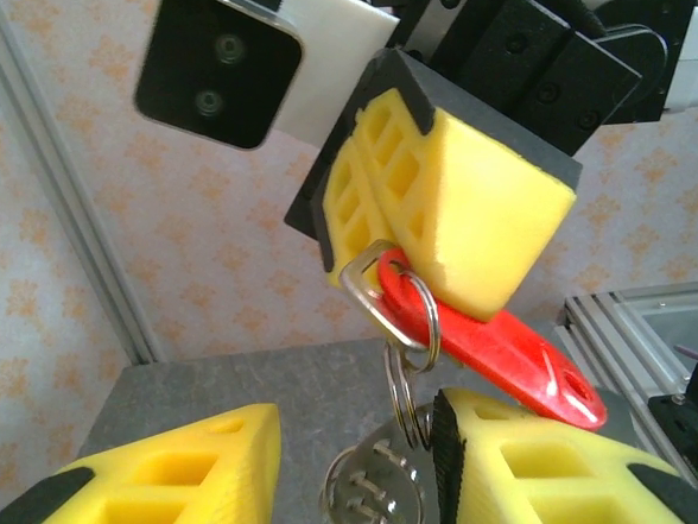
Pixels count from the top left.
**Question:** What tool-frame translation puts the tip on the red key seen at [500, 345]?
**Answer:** You'd move 1.0 inches right, 0.8 inches up and 0.1 inches back.

